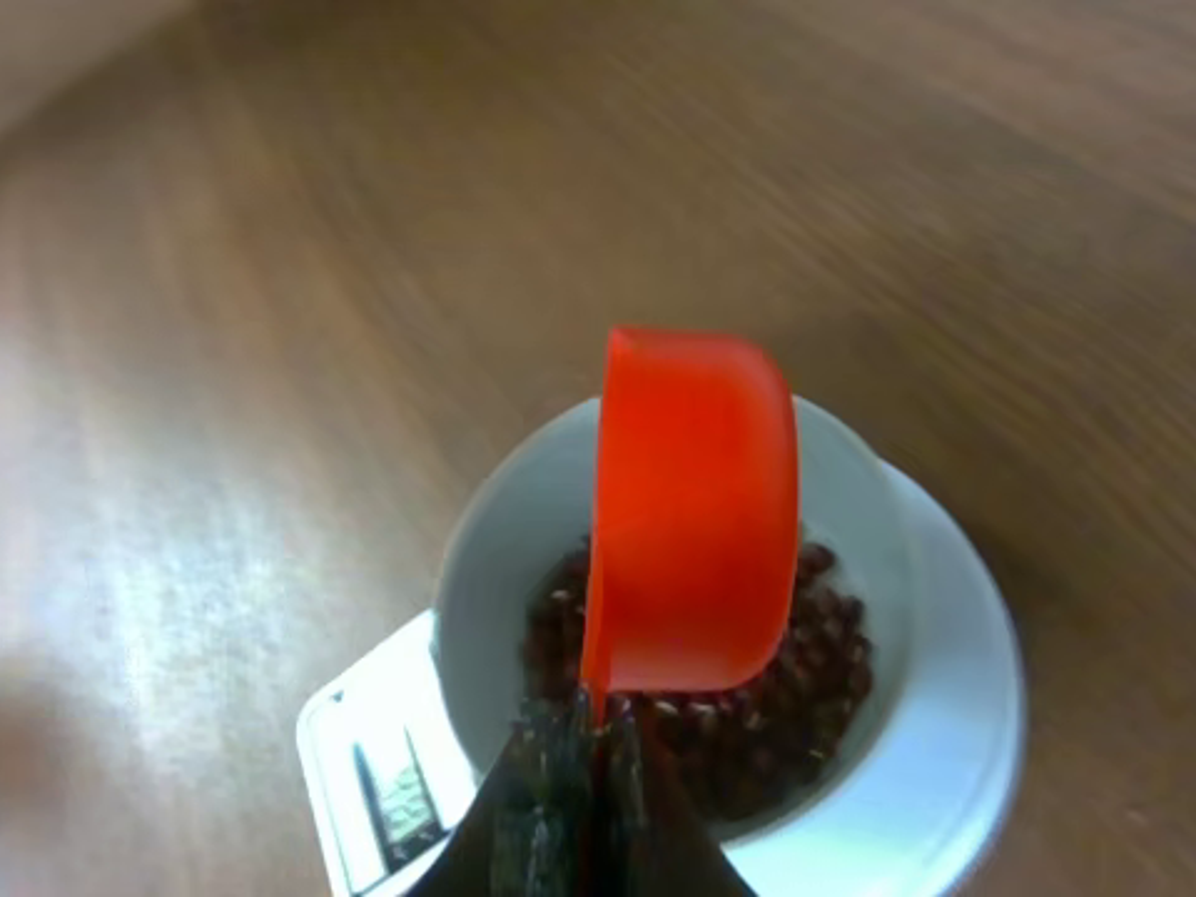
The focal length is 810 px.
Input: Which way should the camera turn, left or right, for the scale at (915, 808) to still be visible after whatever is at the centre of the current view has left the frame?
Output: Right
Input: In the picture, is moving to the scale at (915, 808) from the centre a move away from or towards the left edge?
Output: Away from
